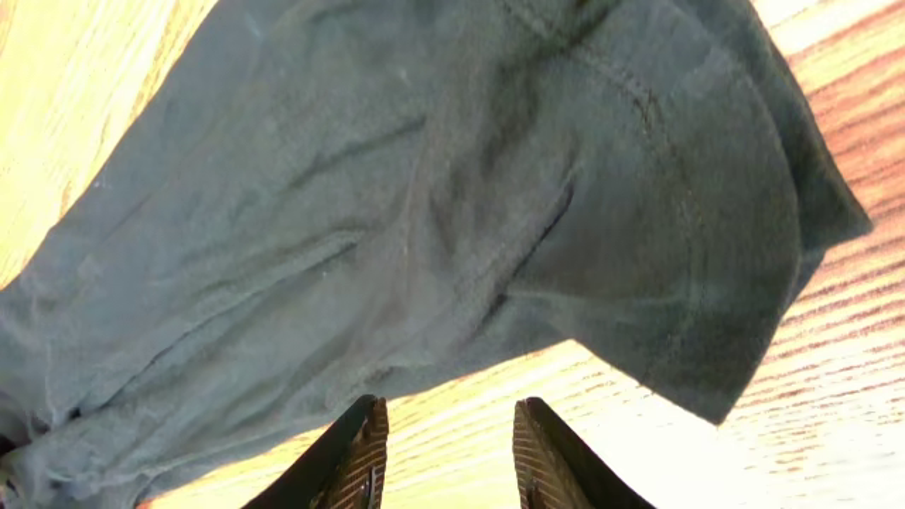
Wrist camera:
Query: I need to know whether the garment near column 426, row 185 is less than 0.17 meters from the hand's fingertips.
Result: yes
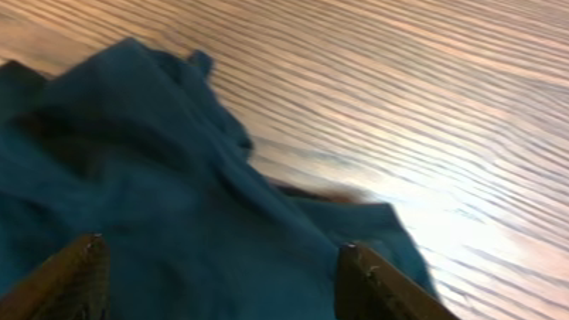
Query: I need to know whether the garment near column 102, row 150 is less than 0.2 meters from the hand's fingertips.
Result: yes
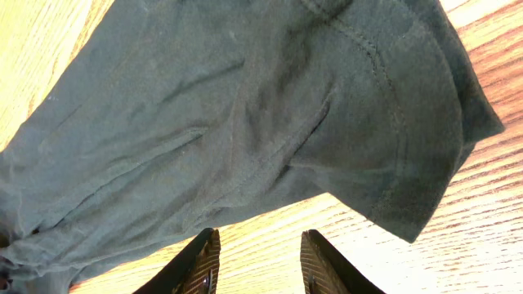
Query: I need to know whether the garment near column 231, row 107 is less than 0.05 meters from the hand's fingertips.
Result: no
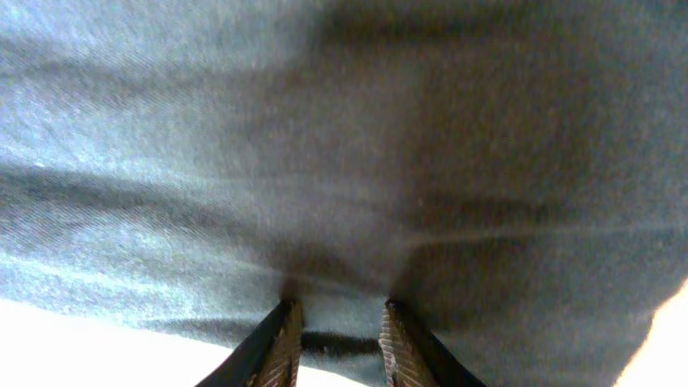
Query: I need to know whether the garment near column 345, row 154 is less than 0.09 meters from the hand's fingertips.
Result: yes
